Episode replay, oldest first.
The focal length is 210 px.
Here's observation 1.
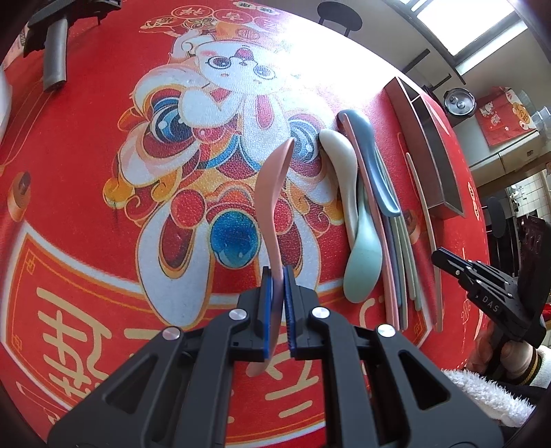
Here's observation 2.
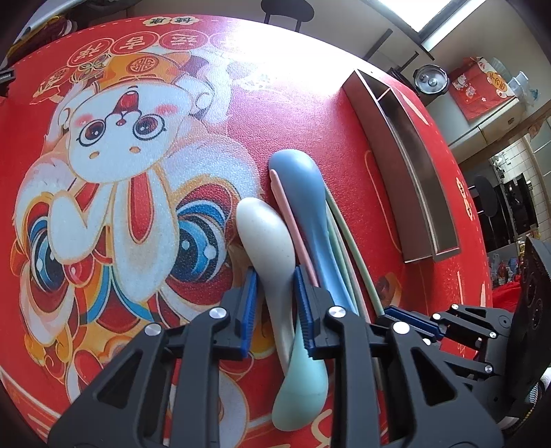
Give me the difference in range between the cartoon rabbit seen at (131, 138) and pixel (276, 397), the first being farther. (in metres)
~0.027 meters
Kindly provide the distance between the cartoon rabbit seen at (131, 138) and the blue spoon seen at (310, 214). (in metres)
~0.147 meters
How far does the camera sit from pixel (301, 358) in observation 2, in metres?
~0.107 meters
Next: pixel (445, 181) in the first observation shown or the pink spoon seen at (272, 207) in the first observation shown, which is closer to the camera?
The pink spoon seen at (272, 207) in the first observation shown
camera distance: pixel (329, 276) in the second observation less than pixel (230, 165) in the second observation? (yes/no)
Yes
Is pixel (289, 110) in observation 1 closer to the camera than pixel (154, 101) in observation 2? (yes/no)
No
